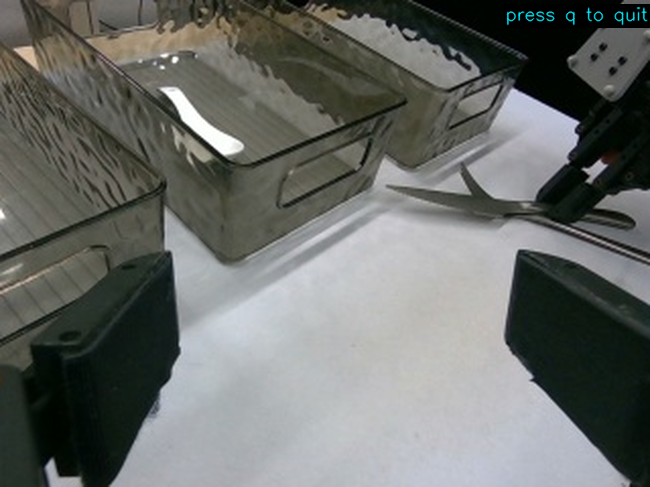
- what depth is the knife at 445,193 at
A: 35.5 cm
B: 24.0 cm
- A
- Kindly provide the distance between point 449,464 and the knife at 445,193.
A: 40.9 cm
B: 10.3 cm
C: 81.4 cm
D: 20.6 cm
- D
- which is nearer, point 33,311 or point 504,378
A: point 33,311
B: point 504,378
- A
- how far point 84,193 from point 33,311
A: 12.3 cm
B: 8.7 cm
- B
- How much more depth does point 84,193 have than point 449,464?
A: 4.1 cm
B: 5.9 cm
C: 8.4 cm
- B
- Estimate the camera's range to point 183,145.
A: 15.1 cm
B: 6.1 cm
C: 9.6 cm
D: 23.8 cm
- D
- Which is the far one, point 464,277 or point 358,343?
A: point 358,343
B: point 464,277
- B
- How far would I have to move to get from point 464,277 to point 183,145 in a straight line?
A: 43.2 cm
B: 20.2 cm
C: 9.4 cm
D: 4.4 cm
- B
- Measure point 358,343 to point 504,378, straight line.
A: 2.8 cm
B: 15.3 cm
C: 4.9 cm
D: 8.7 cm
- D
